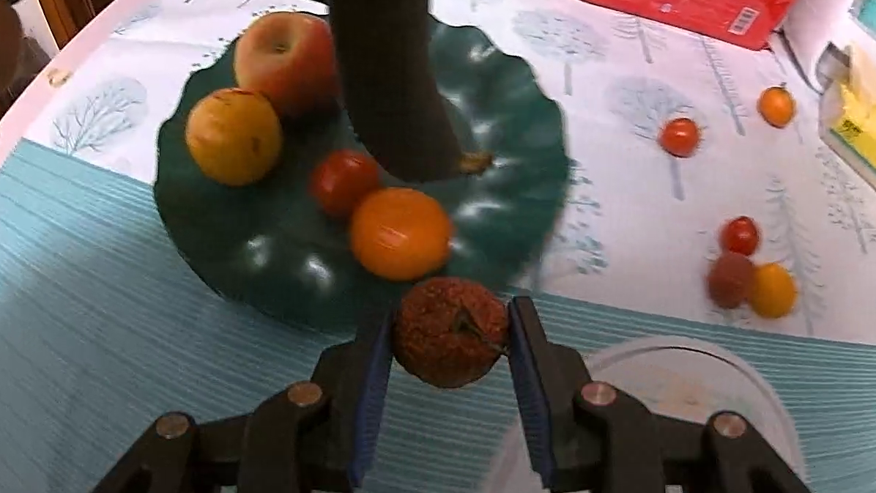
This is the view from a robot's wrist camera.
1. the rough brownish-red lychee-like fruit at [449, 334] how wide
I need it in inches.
Around 1.1 in
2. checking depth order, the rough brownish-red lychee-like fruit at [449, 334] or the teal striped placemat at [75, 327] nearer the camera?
The rough brownish-red lychee-like fruit
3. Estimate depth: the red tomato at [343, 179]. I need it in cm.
Around 21.3 cm
